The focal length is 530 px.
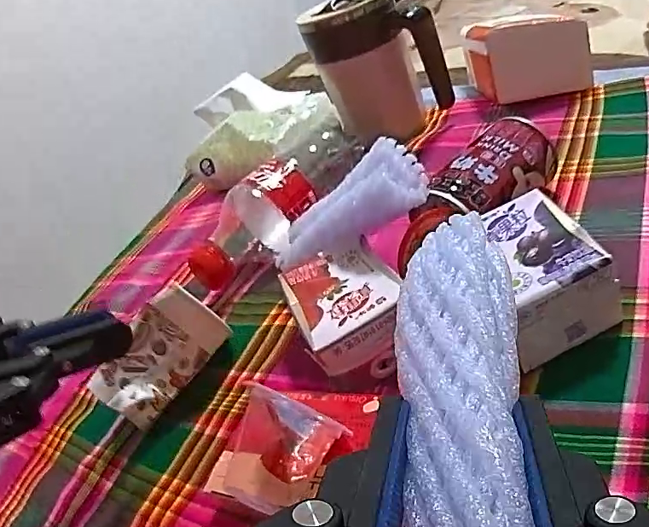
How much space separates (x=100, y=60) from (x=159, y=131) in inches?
11.76

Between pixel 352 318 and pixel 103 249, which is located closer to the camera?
pixel 352 318

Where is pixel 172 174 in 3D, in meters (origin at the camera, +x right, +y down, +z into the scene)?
(-0.481, -0.273, 1.580)

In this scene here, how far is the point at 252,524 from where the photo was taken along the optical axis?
0.655ft

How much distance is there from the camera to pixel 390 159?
25.1 centimetres

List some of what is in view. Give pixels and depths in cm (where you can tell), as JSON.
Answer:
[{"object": "cup", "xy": [168, 350], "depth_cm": 26.4}, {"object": "white foam net sleeve", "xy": [460, 399]}, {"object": "can", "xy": [491, 170], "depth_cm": 25.9}]

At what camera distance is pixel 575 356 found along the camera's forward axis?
195 mm

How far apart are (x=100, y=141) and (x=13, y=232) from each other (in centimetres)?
35.7

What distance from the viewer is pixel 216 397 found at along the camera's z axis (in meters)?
0.281

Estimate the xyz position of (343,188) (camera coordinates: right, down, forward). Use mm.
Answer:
(9, -39, 272)

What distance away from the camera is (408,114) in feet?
1.459

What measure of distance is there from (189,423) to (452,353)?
0.204 metres

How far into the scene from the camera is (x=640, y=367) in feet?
0.574

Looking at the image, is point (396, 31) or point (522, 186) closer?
point (522, 186)

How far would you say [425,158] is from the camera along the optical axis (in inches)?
15.73

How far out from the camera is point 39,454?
31.2cm

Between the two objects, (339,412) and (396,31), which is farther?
(396,31)

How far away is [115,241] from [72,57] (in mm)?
539
